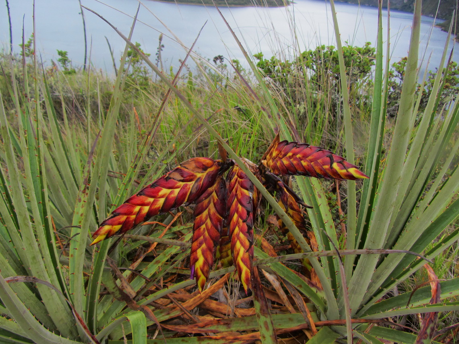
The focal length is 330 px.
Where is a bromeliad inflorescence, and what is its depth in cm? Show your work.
Position in the image: (230, 204)
Edge pixels: (93, 236), (364, 174)
Size in pixels = √((364 - 93)² + (236 - 174)²) = 278 px
Physical size ≈ 38.0 cm
Distance = focal length × physical size / size in pixels = 330 × 38.0 / 278 = 45.1 cm
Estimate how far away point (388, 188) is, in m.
0.473
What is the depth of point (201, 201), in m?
0.462
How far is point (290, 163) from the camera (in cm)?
45.3
